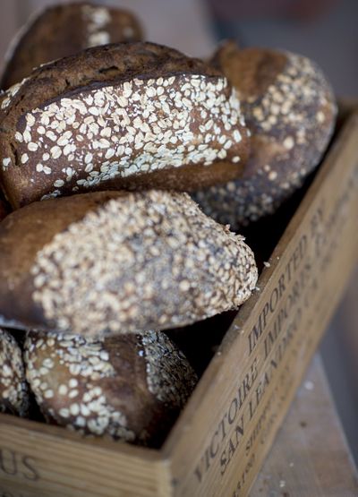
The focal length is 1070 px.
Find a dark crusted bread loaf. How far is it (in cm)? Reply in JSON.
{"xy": [273, 128], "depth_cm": 78.6}
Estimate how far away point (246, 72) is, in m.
0.81
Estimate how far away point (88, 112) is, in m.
0.67
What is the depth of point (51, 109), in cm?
67.0
